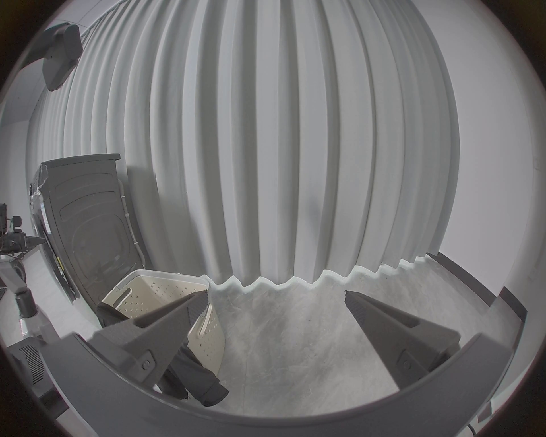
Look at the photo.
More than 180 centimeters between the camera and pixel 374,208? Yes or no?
no
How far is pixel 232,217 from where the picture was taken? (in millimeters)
736 millimeters
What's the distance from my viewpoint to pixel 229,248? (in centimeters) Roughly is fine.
85 centimeters
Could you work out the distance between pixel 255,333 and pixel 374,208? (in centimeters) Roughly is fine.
94 centimeters
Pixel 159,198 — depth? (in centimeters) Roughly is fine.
66 centimeters
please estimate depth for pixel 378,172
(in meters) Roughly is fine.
0.72 meters
